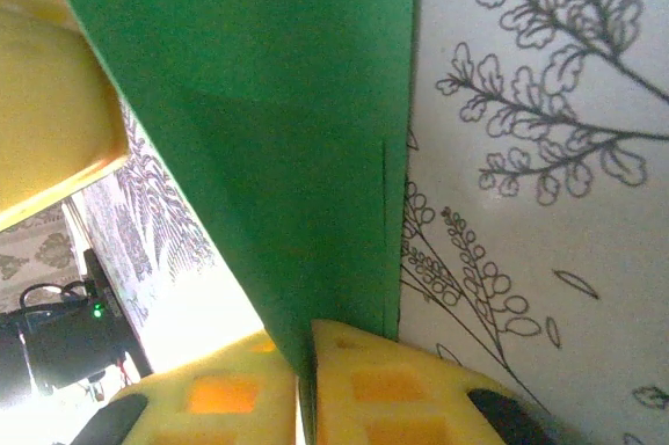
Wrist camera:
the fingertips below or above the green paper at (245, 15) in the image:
Below
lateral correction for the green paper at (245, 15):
Left
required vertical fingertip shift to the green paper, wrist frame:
Up 6cm
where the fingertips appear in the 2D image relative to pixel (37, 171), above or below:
Below
